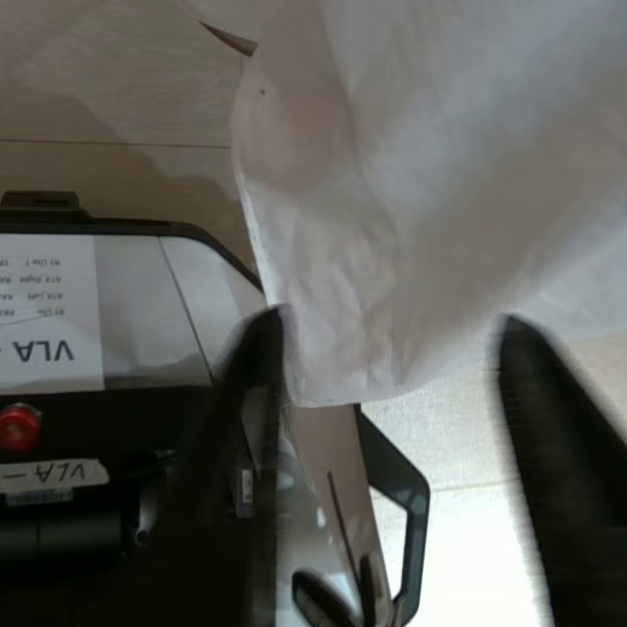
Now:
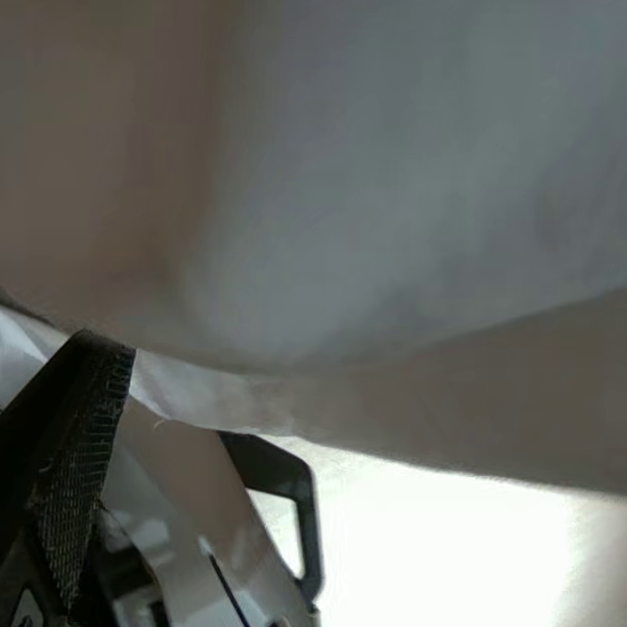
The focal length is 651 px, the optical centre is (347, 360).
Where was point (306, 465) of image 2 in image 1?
[426, 482]
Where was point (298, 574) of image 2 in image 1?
[396, 589]
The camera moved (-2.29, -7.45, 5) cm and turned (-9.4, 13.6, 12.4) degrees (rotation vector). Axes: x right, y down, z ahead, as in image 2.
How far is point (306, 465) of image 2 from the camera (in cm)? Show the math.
In image 1: (426, 482)
Lens distortion: small
Without the rotation = (426, 482) rotated by (9.4, -13.6, -12.4) degrees = (284, 371)
Parallax in y = 371 − 465 = -94 px
Pixels from centre = 371 − 360 = 11 px
Depth = (focal length × move down − pixels from centre × move ahead) / parallax = (651 × (-7.45) − 11 × 5) / (-94) = (-4849.95 − 55) / (-94) = -4904.95 / (-94) = 52.2 cm
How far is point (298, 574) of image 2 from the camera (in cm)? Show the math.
In image 1: (396, 589)
Lens distortion: small
Without the rotation = (396, 589) rotated by (9.4, -13.6, -12.4) degrees = (278, 477)
Parallax in y = 477 − 574 = -97 px
Pixels from centre = 477 − 360 = 117 px
Depth = (focal length × move down − pixels from centre × move ahead) / parallax = (651 × (-7.45) − 117 × 5) / (-97) = (-4849.95 − 585) / (-97) = -5434.95 / (-97) = 56.0 cm
